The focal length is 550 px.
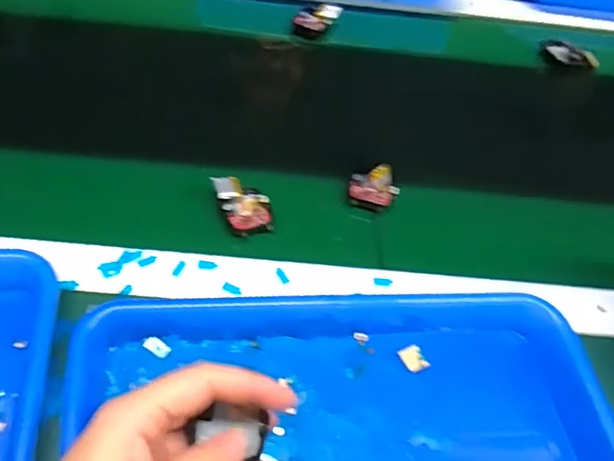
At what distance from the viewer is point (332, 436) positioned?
1.102 feet

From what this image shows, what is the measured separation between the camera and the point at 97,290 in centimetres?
37.2

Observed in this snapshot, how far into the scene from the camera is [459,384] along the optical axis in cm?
38.1

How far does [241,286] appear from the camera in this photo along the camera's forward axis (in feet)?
1.303

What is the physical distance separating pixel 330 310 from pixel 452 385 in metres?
0.097

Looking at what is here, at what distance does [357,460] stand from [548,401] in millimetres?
138

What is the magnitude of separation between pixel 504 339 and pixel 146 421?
26.5 centimetres

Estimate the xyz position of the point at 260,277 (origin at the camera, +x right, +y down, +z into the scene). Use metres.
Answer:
(-0.036, 0.036, 0.406)

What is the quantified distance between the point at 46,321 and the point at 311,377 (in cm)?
17.3

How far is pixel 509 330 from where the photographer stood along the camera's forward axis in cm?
39.4

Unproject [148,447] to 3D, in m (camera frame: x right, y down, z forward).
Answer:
(-0.068, 0.093, 0.222)

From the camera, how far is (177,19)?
0.738 metres

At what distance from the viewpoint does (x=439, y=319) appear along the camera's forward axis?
392mm

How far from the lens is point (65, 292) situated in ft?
1.190

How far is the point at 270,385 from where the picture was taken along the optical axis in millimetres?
248

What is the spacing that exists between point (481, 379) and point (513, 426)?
35mm

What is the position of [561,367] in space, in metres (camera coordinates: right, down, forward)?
(0.165, 0.092, 0.379)
